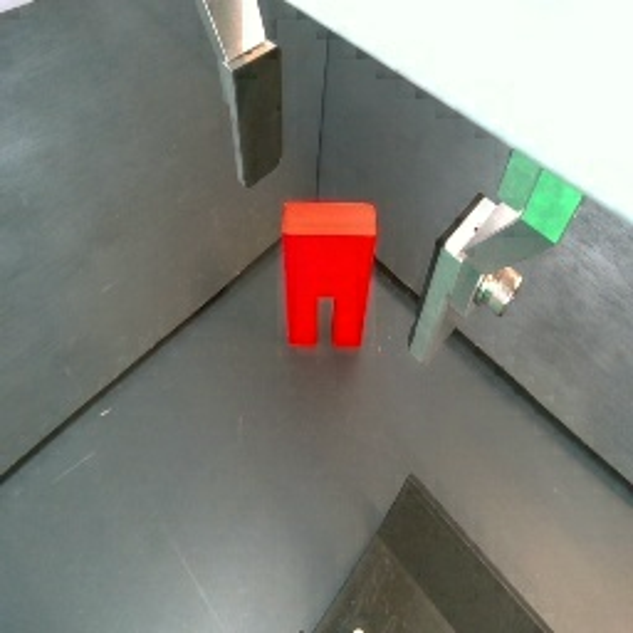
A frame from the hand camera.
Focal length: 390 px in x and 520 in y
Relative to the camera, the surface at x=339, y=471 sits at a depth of 11.3 inches.
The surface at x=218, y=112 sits 13.8 inches from the camera.
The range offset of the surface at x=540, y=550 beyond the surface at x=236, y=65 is 5.2 inches.
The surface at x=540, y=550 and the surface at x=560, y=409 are 3.2 inches apart.
